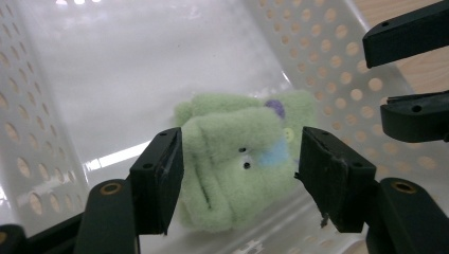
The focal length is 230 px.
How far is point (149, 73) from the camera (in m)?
0.188
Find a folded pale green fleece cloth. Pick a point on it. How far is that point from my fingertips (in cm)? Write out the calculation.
Where the fingertips would meet: at (244, 142), depth ~ 11.4 cm
Folded pale green fleece cloth: at (233, 159), depth ~ 13.1 cm
Ahead = object depth - fingertip depth = 13.1 - 11.4 = 1.7 cm
Right of the fingertips ~ -0.5 cm
Down from the fingertips ~ 1.1 cm
Straight-line distance = sqrt(ahead**2 + right**2 + down**2) = sqrt(1.7**2 + (-0.5)**2 + 1.1**2) = 2.1 cm
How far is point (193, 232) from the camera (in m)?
0.161
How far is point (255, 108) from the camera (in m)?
0.144
